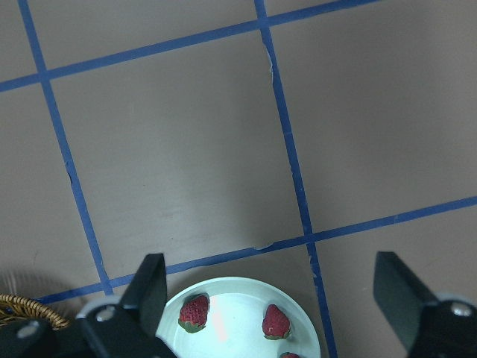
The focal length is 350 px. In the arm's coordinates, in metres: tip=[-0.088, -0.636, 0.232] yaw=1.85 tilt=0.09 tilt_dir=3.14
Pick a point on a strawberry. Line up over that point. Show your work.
Strawberry: pixel (276, 324)
Going straight down, the gripper lands at: (254, 189)
Error right in the picture ≈ 0.021 m
Error up in the picture ≈ -0.142 m
Picture right, in the arm's axes = (cos(yaw), sin(yaw)) = (cos(1.85), sin(1.85)) = (-0.276, 0.961)
Picture up, in the arm's axes = (-sin(yaw), cos(yaw)) = (-0.961, -0.276)
Move = error right × picture right + error up × picture up = 0.021 × (-0.276, 0.961) + (-0.142) × (-0.961, -0.276) = (0.131, 0.059) m
New position = tip + move = (-0.088, -0.636) + (0.131, 0.059) = (0.043, -0.577) m
Length of the move = √(0.131² + 0.059²) = 0.144 m
Lined up to begin with (within 0.02 m)? 0.144 ≥ 0.02, so no
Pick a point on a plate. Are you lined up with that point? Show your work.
Plate: pixel (232, 333)
Going straight down, the gripper lands at: (254, 189)
Error right in the picture ≈ -0.027 m
Error up in the picture ≈ -0.167 m
Picture right, in the arm's axes = (cos(yaw), sin(yaw)) = (cos(1.85), sin(1.85)) = (-0.276, 0.961)
Picture up, in the arm's axes = (-sin(yaw), cos(yaw)) = (-0.961, -0.276)
Move = error right × picture right + error up × picture up = -0.027 × (-0.276, 0.961) + (-0.167) × (-0.961, -0.276) = (0.168, 0.020) m
New position = tip + move = (-0.088, -0.636) + (0.168, 0.020) = (0.080, -0.616) m
Length of the move = √(0.168² + 0.020²) = 0.169 m
Lined up (within 0.02 m)? 0.169 ≥ 0.02, so no
